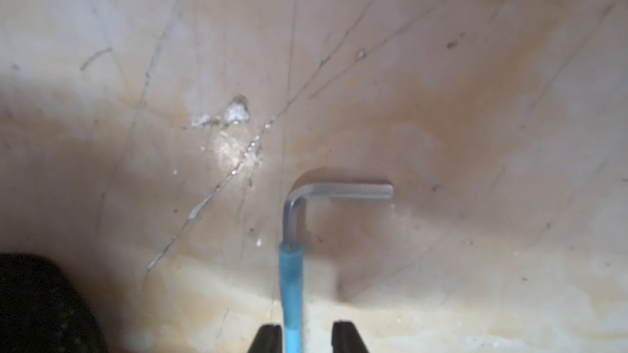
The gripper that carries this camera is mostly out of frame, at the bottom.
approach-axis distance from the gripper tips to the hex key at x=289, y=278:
0.4 inches
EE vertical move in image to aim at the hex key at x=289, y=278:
Up
